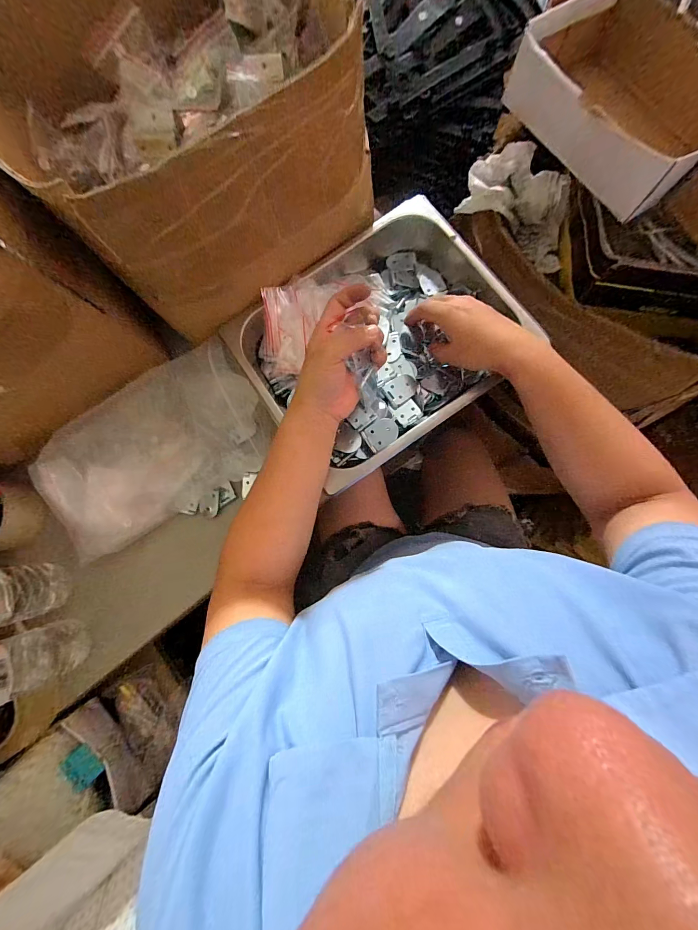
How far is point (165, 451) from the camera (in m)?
0.413
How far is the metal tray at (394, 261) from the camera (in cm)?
44.2
